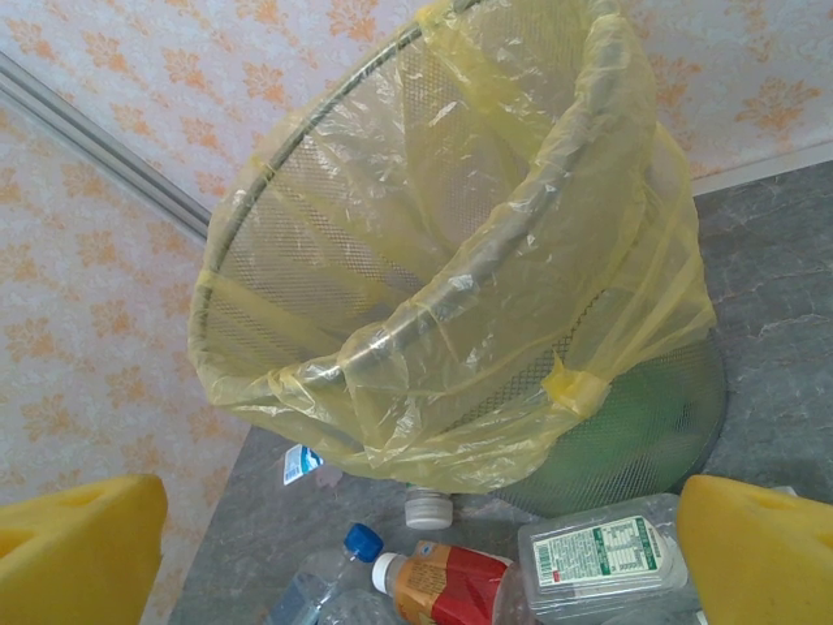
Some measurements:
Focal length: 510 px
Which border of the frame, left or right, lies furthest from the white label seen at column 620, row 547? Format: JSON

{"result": "left"}

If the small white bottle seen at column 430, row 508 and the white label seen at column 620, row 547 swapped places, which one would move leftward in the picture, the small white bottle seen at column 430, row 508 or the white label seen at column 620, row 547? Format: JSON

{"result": "the white label"}

